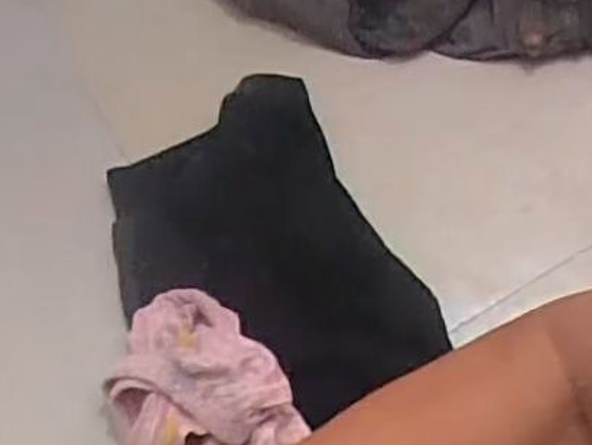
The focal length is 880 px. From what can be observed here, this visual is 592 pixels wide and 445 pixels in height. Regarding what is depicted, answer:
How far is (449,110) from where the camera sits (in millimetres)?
767

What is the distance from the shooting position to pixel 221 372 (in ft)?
1.962

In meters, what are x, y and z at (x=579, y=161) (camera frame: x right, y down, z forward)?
(0.245, -0.053, 0.736)

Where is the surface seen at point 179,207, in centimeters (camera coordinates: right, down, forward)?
(-9.6, -1.4, 75.2)

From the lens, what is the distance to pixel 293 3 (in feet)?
2.979

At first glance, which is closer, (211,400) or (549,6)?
(211,400)

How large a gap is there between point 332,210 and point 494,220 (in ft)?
0.453

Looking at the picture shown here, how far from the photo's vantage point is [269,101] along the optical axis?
789 millimetres

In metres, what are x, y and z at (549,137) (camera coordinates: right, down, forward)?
(0.221, -0.074, 0.746)

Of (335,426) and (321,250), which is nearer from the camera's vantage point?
(335,426)

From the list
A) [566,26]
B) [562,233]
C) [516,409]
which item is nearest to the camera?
[516,409]

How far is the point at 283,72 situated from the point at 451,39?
16.0cm

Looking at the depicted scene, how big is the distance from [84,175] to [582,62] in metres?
0.476

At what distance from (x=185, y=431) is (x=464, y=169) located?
31.9 centimetres

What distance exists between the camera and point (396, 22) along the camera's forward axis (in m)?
0.838

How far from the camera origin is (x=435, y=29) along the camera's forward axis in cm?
84.2

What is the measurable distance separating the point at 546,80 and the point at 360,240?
0.744ft

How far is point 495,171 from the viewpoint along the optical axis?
2.419ft

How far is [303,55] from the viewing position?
824 mm

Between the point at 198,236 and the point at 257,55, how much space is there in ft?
0.637

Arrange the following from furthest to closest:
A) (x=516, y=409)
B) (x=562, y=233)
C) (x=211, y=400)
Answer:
(x=562, y=233)
(x=211, y=400)
(x=516, y=409)

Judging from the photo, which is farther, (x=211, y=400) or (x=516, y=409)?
(x=211, y=400)

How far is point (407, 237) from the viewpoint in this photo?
70.9cm
